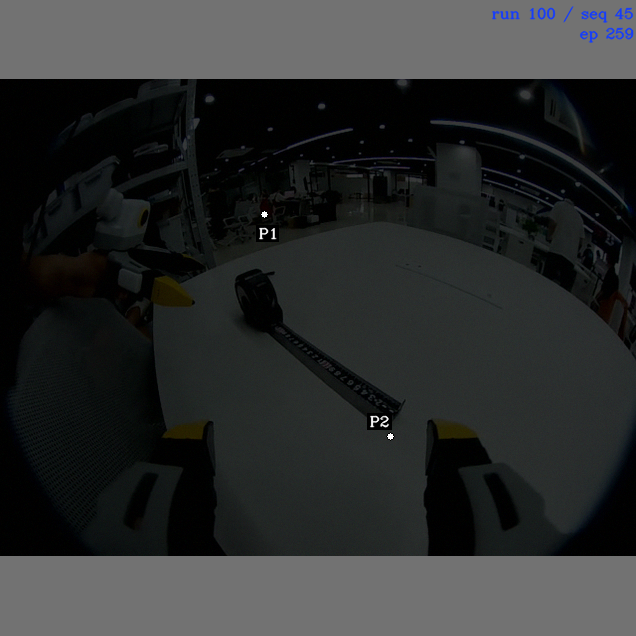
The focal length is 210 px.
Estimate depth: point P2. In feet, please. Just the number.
0.6
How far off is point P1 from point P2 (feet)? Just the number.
18.3
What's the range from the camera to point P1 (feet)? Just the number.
15.3
